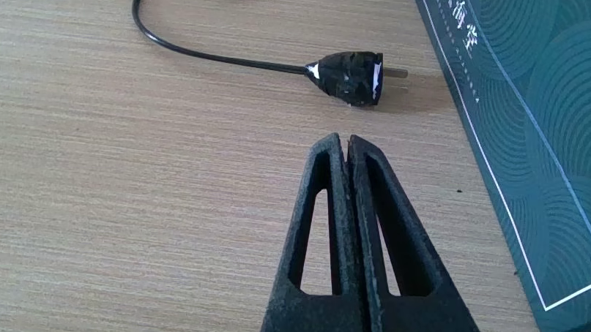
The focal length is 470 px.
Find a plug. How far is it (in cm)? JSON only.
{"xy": [347, 74], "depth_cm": 26.9}
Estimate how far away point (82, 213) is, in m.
0.242
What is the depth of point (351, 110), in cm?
28.4
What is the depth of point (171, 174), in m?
0.256
